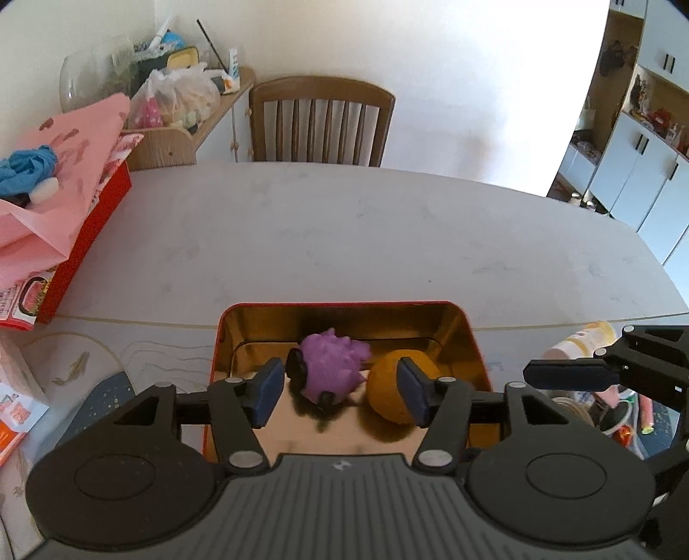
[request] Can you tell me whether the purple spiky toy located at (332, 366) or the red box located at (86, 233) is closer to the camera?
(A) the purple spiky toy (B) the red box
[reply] A
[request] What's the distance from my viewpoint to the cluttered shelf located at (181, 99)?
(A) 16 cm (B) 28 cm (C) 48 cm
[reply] C
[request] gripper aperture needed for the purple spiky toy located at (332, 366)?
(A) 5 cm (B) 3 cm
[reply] A
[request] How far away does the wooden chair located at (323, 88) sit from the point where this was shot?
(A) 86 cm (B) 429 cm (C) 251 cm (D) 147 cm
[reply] A
